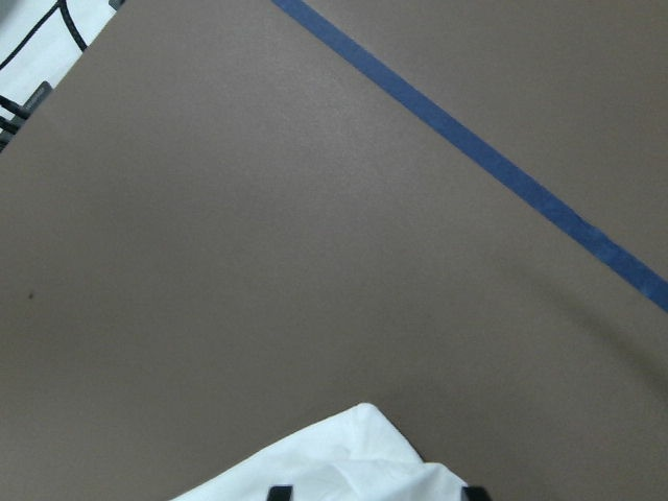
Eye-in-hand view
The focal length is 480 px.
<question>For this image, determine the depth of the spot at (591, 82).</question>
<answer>about 22 cm</answer>
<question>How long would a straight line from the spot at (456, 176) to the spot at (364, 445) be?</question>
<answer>about 13 cm</answer>
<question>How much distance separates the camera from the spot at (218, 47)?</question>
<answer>about 27 cm</answer>
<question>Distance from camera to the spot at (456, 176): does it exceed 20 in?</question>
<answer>no</answer>
